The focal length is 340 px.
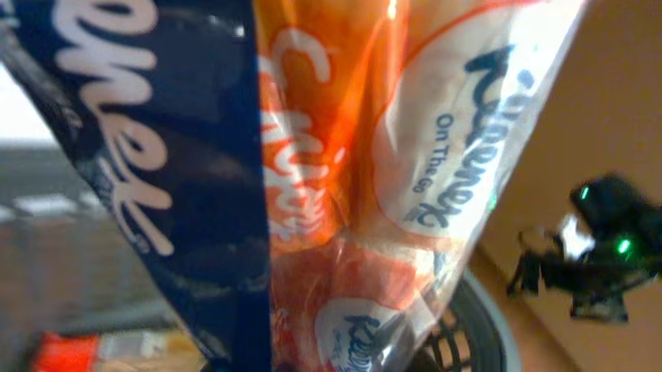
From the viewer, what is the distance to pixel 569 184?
2.586 feet

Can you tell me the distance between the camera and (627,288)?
415 millimetres

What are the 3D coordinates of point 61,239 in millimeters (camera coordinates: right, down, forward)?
(-231, 45, 284)

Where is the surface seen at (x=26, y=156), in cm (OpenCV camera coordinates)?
(-21.4, -2.1, 23.2)

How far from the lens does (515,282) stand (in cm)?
54.1

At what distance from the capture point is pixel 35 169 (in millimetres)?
232

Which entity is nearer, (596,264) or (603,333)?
(596,264)

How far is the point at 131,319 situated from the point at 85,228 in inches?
7.04

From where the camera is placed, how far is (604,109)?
730mm

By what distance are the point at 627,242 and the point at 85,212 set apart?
583 millimetres

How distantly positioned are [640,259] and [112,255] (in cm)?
58.6

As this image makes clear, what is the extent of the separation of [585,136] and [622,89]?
0.371ft

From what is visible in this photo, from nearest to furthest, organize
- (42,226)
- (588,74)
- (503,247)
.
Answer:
(42,226), (588,74), (503,247)

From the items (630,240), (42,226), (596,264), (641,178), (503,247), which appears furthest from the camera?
(503,247)

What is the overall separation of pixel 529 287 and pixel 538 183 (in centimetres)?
43.7

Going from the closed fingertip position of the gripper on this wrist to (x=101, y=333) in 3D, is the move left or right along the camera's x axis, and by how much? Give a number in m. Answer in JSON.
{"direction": "left", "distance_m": 0.263}

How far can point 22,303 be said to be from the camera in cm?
30.3

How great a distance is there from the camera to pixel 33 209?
24.8 cm

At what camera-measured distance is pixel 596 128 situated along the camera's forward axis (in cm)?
74.3

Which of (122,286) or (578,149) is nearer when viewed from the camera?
(122,286)

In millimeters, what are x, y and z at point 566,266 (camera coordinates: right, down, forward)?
(333, 113, 474)

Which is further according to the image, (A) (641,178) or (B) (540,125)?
(B) (540,125)

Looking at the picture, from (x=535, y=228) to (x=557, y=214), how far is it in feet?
0.200

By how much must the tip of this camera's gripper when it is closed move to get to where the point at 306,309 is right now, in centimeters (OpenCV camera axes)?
(-0.4, -1.0, -2.9)

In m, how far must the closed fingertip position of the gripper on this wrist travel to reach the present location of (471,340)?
0.318

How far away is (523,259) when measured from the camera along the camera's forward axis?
52.2 cm

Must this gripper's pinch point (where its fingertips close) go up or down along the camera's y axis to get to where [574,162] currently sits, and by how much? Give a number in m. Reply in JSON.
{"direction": "up", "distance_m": 0.091}
